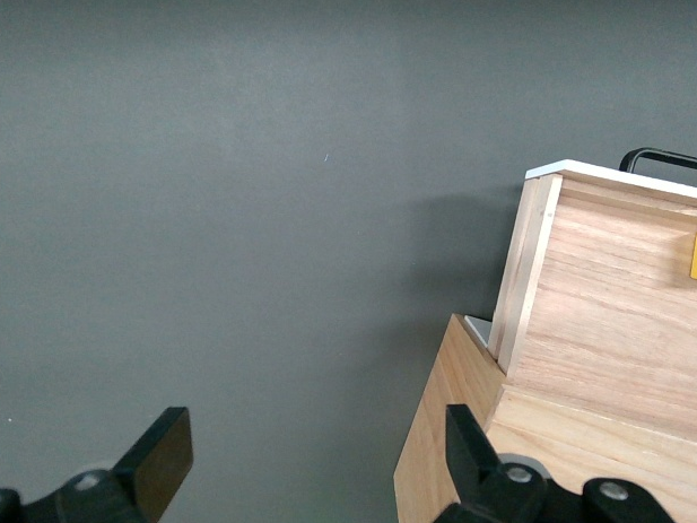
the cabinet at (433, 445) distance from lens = 492mm
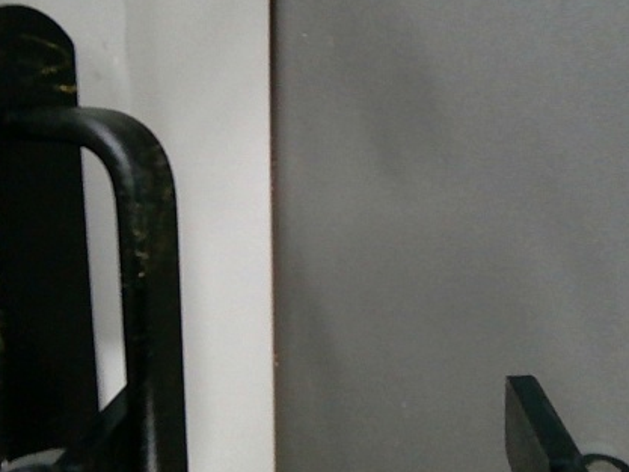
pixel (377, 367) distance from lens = 286mm
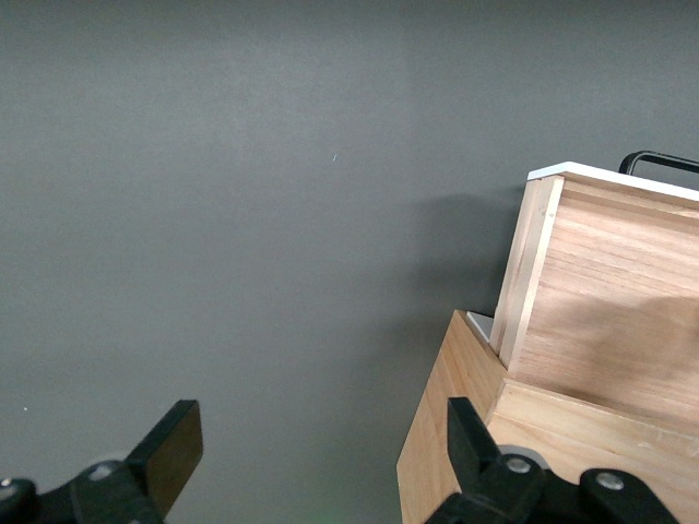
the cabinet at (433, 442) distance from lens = 498mm
